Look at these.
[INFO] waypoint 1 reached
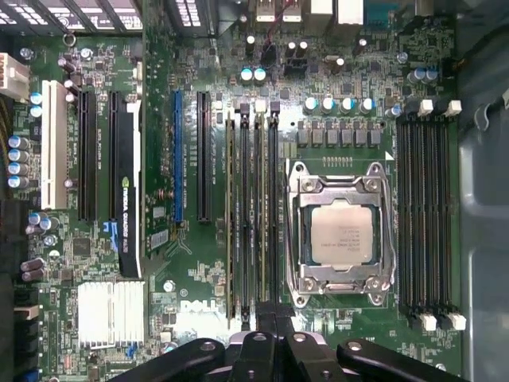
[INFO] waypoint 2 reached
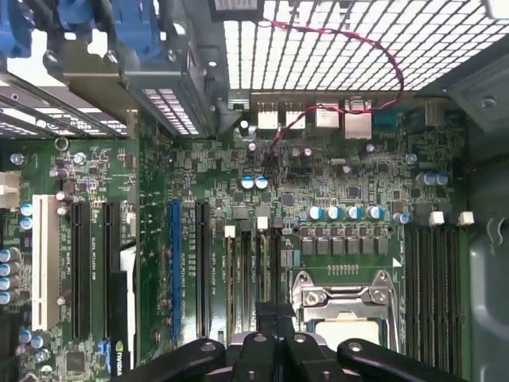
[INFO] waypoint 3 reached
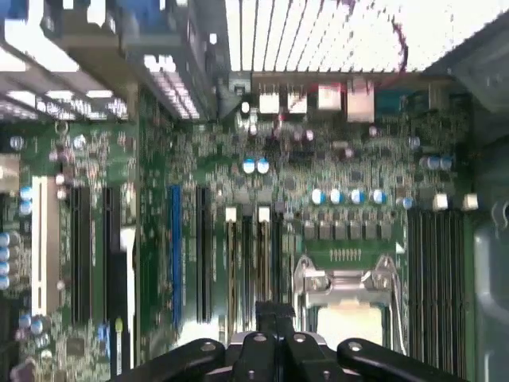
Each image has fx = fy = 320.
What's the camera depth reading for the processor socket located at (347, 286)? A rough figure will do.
Around 21cm

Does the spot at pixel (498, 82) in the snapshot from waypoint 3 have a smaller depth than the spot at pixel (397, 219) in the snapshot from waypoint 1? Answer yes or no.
Yes

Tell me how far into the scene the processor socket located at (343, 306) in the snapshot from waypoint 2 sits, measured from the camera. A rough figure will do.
Around 21cm

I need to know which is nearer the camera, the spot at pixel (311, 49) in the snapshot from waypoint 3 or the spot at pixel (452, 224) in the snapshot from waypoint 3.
The spot at pixel (311, 49) in the snapshot from waypoint 3

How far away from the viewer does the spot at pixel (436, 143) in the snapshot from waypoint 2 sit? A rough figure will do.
Around 22cm

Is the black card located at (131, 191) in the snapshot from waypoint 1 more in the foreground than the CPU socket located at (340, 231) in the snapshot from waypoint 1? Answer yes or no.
Yes

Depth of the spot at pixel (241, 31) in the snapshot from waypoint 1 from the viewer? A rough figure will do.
Around 23cm

